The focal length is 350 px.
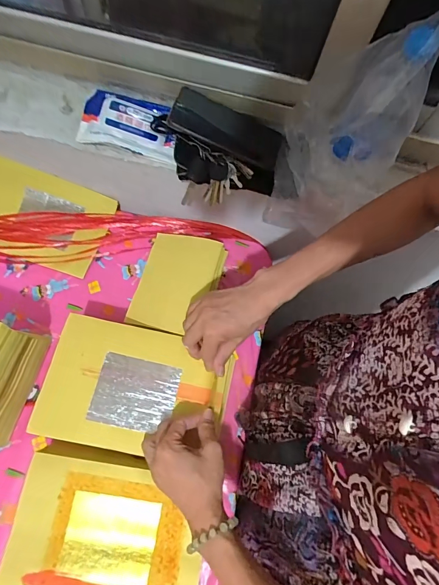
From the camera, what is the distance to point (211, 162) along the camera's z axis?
20.21 inches

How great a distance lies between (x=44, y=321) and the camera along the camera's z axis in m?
0.579

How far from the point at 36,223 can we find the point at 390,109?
1.881ft

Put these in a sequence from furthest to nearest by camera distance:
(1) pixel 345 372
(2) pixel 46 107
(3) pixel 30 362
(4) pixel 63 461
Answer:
(2) pixel 46 107
(3) pixel 30 362
(4) pixel 63 461
(1) pixel 345 372

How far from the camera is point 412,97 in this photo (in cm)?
38.6

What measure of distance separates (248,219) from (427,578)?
1.728 ft

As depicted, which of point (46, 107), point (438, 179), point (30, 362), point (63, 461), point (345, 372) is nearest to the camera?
point (345, 372)

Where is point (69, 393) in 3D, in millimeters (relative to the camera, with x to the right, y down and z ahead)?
(-198, 133, 462)

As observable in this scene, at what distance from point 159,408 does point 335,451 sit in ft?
0.875

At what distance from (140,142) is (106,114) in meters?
0.067

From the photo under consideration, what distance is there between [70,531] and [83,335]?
0.237 meters

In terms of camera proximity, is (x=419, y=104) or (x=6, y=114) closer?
(x=419, y=104)

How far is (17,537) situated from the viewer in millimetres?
416

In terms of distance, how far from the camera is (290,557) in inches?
14.61

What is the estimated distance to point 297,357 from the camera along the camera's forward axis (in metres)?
0.451

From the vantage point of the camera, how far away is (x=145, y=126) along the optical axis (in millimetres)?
539

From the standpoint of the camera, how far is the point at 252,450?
0.457 m

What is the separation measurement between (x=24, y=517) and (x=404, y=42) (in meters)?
0.679

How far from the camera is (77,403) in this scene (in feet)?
1.511

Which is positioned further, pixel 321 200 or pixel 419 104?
pixel 321 200

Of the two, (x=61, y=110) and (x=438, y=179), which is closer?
(x=438, y=179)

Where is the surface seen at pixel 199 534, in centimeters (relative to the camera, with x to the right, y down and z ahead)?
(-2.0, 23.9, 34.7)

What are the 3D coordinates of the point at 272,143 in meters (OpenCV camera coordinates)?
(0.089, -0.251, 0.592)
